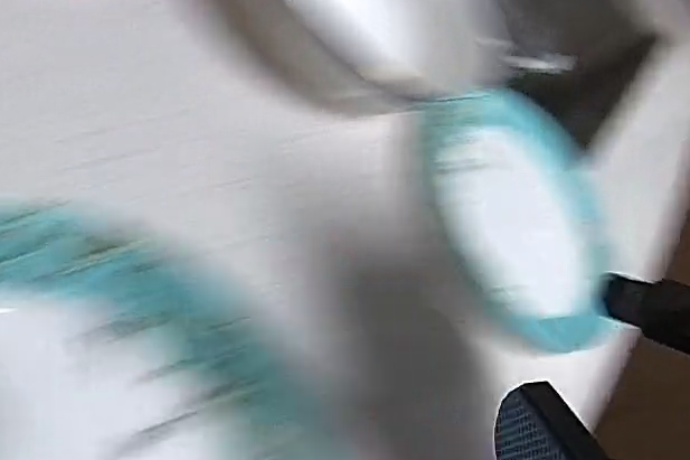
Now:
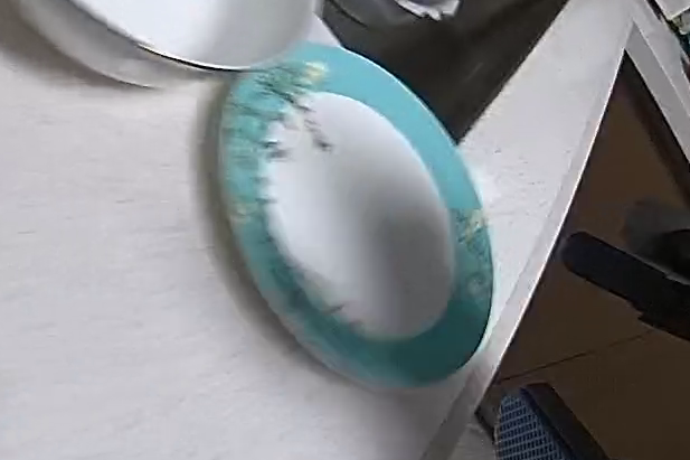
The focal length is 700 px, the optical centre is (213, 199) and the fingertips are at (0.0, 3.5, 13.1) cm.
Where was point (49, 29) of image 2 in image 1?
[295, 61]
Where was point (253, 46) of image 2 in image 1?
[441, 83]
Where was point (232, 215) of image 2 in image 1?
[432, 215]
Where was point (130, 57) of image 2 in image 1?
[354, 87]
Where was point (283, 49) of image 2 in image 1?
[459, 88]
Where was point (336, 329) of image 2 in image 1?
[511, 303]
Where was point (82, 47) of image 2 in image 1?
[320, 77]
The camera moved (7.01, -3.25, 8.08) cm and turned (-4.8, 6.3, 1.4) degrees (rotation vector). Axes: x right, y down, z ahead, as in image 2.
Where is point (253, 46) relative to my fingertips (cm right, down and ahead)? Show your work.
In image 1: (441, 83)
Lens distortion: too large to triangulate
Depth by eye ≈ 32.6 cm
Right of the camera = (x - centre x) · depth / focal length = (253 - 213) · 32.6 / 700 = 1.9 cm
Down from the camera = (y - centre y) · depth / focal length = (46 - 199) · 32.6 / 700 = -7.1 cm
Offset = (right, down, depth) - fingertips = (1.9, -7.1, 32.6) - (0.0, 3.5, 13.1) = (1.9, -10.6, 19.5) cm
Would closing now pinch that exact spot? no
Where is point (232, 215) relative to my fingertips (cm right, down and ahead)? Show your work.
In image 1: (432, 215)
Lens distortion: too large to triangulate
Depth by eye ≈ 28.8 cm
Right of the camera = (x - centre x) · depth / focal length = (232 - 213) · 28.8 / 700 = 0.8 cm
Down from the camera = (y - centre y) · depth / focal length = (215 - 199) · 28.8 / 700 = 0.7 cm
Offset = (right, down, depth) - fingertips = (0.8, 0.7, 28.8) - (0.0, 3.5, 13.1) = (0.8, -2.8, 15.7) cm
Would closing now pinch that exact spot? no
